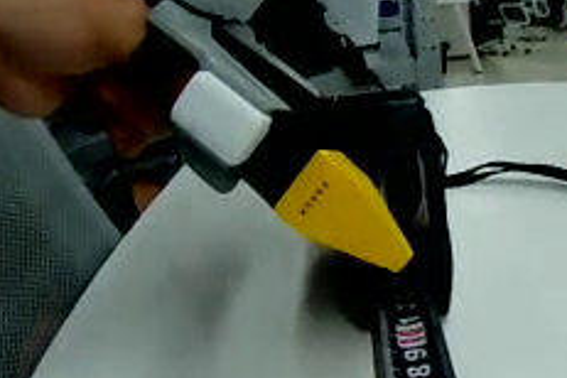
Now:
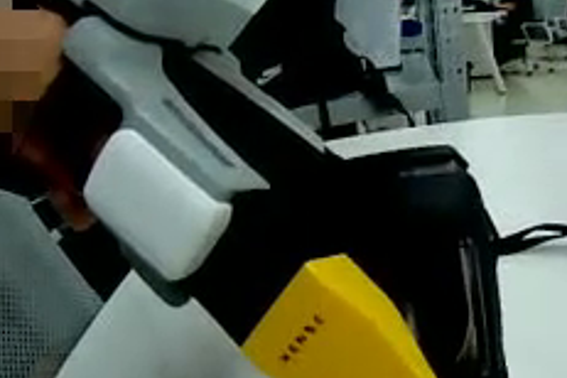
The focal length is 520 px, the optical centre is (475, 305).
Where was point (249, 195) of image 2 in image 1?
[280, 113]
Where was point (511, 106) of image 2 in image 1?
[486, 82]
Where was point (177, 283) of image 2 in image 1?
[233, 169]
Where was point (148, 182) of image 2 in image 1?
[219, 102]
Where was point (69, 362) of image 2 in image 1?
[97, 279]
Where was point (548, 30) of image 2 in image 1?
[525, 11]
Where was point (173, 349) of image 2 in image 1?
[190, 261]
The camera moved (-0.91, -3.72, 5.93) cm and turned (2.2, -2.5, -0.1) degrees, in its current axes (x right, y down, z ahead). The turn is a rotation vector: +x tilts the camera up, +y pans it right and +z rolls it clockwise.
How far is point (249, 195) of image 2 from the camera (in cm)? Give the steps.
Same point in image 1: (280, 113)
Lens distortion: too large to triangulate
Estimated depth ~ 10.5 cm
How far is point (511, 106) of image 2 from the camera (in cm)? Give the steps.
Same point in image 1: (486, 82)
Lens distortion: too large to triangulate
Estimated depth ~ 348.2 cm
